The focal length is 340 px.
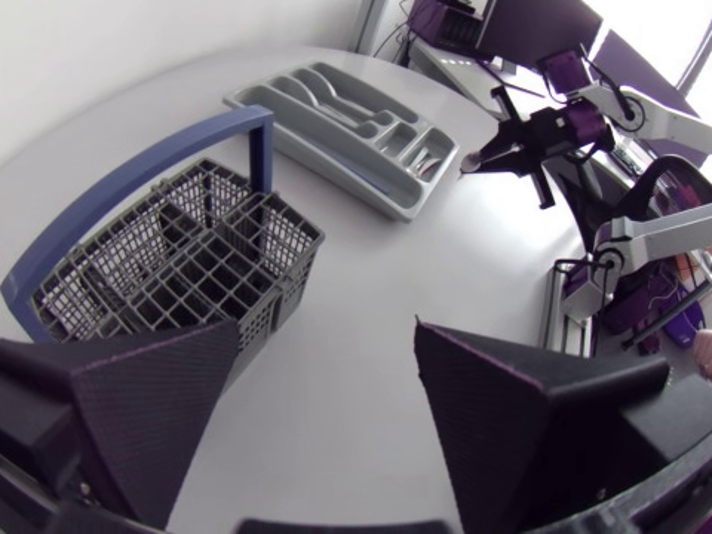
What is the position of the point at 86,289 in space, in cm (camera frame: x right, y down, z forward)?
(-19.5, 2.1, 18.7)

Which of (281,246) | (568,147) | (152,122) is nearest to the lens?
(281,246)

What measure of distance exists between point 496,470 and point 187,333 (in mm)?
77

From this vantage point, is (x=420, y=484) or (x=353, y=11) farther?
(x=353, y=11)

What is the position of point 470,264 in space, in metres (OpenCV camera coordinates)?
(0.171, -0.002, 0.479)

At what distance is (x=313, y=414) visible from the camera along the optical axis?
1.001ft

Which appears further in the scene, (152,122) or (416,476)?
(152,122)

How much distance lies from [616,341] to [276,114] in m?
2.131

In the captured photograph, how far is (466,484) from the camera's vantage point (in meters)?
0.066

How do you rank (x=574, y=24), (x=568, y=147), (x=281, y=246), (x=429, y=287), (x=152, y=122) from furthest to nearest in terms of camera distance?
(x=574, y=24) → (x=152, y=122) → (x=429, y=287) → (x=568, y=147) → (x=281, y=246)

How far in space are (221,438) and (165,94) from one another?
2.018 ft

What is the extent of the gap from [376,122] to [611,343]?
190.6 cm

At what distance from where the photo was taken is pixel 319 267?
0.403m

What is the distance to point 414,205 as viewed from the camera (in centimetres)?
46.4

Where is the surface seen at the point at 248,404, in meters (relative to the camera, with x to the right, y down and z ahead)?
(-0.101, 0.133, 0.292)

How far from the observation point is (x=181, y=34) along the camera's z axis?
1.802 feet

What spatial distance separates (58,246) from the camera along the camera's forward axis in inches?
4.27

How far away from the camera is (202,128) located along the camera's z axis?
0.557ft

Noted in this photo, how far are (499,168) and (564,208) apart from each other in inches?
17.46

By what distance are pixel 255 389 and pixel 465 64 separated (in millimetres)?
1373

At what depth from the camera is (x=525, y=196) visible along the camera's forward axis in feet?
2.113

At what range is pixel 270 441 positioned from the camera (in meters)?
0.278

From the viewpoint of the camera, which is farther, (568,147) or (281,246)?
(568,147)
